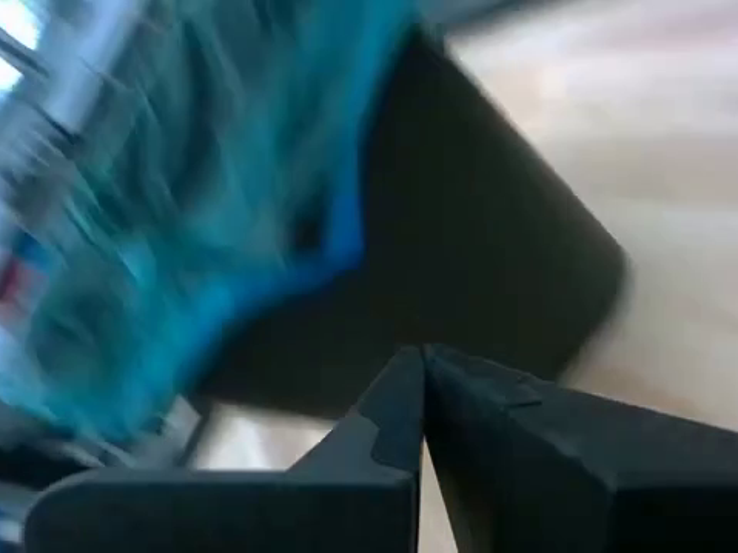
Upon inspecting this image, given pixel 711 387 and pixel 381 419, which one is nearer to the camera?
pixel 381 419

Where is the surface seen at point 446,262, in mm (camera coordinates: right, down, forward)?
(31, -6, 199)

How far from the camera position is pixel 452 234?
0.640 ft

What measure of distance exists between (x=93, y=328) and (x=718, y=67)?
325mm

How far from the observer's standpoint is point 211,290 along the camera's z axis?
0.17 meters

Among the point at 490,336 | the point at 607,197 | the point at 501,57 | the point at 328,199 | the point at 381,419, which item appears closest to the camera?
the point at 381,419

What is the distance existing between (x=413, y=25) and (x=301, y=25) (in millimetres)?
39

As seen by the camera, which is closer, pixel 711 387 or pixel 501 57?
pixel 711 387

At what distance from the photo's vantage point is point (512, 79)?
43.4 centimetres

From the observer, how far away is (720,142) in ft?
0.80

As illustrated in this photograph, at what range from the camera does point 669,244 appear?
0.24 metres

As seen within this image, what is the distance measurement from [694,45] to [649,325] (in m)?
0.17

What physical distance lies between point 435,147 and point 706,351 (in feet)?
0.48

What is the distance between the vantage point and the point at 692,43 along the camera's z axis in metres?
0.29

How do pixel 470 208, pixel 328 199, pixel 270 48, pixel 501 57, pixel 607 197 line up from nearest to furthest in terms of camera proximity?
1. pixel 270 48
2. pixel 328 199
3. pixel 470 208
4. pixel 607 197
5. pixel 501 57

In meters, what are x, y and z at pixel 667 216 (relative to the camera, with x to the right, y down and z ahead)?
(0.152, -0.031, 0.251)

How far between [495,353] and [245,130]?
0.15m

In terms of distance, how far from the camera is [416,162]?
17.7cm

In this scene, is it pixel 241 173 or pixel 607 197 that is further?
pixel 607 197

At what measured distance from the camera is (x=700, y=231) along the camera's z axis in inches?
9.16

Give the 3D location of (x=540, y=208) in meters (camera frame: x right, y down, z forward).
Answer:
(0.073, -0.029, 0.211)

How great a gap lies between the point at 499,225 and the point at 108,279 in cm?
14.7

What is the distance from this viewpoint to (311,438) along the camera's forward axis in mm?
440
